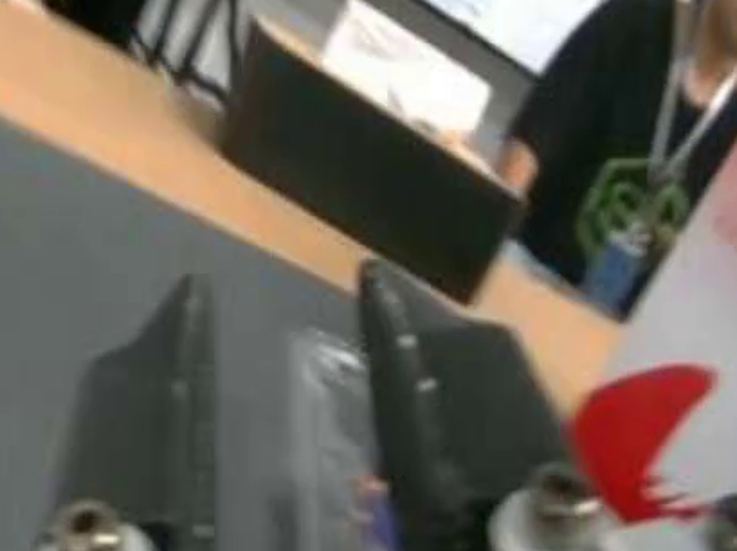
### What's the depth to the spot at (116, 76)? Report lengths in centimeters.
66.1 cm.

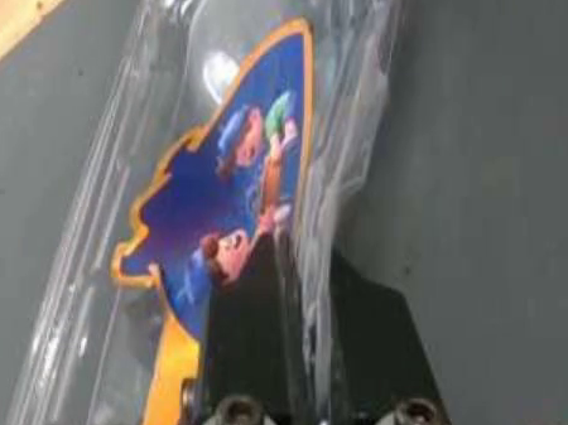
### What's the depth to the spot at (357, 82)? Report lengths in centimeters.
16.6 cm.

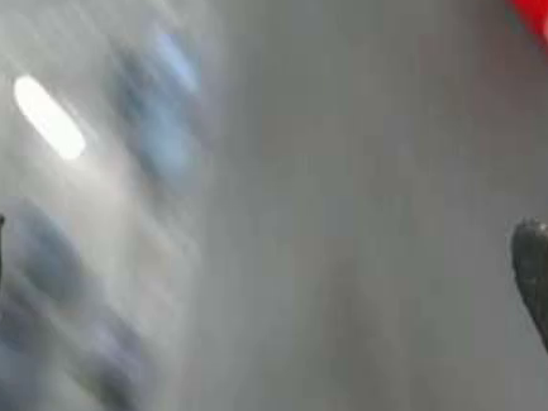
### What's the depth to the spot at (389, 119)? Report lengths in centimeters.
26.0 cm.

